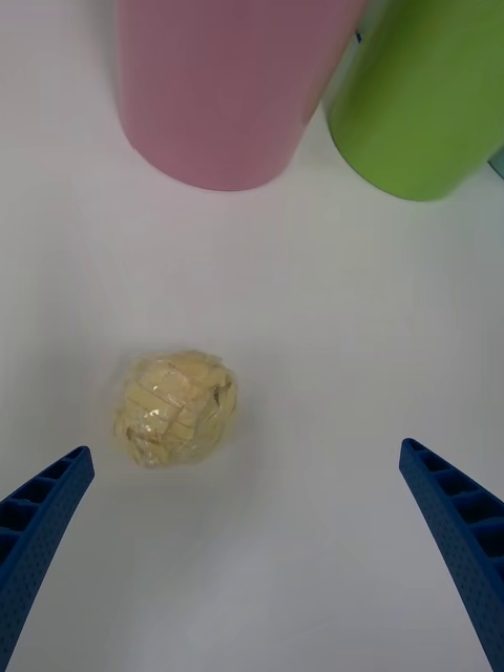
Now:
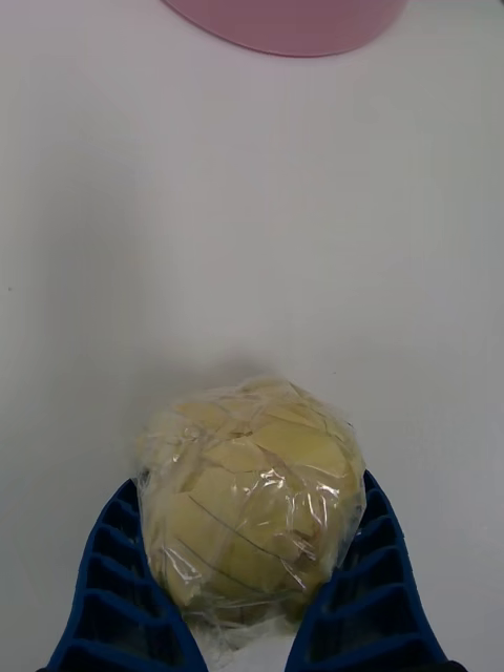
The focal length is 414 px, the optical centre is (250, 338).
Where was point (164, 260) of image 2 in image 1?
[137, 294]
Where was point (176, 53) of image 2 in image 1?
[152, 186]
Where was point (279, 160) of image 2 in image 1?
[206, 244]
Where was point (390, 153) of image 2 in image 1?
[272, 243]
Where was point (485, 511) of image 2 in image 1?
[314, 437]
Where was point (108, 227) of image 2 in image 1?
[108, 275]
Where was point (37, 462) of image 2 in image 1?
[62, 390]
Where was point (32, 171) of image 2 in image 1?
[68, 244]
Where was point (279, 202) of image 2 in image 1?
[205, 266]
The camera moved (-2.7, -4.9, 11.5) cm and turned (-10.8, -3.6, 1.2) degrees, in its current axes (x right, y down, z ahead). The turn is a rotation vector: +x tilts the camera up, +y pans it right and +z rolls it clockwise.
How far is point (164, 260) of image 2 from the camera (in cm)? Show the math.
In image 1: (137, 294)
Lens distortion: small
Without the rotation = (137, 294) rotated by (10.8, 3.6, -1.2) degrees = (159, 216)
Parallax in y = 216 - 260 = -44 px
Pixels from centre = 216 - 338 = -122 px
Depth = (focal length * move down - pixels from centre * move ahead) / parallax = (414 * (-4.9) - (-122) * 11.5) / (-44) = (-2028.6 - (-1403)) / (-44) = -625.6 / (-44) = 14.2 cm
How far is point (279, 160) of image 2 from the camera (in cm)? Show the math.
In image 1: (206, 244)
Lens distortion: small
Without the rotation = (206, 244) rotated by (10.8, 3.6, -1.2) degrees = (227, 159)
Parallax in x = 227 - 279 = -52 px
Pixels from centre = 227 - 250 = -23 px
Depth = (focal length * move right - pixels from centre * move ahead) / parallax = (414 * (-2.7) - (-23) * 11.5) / (-52) = (-1117.8 - (-264.5)) / (-52) = -853.3 / (-52) = 16.4 cm
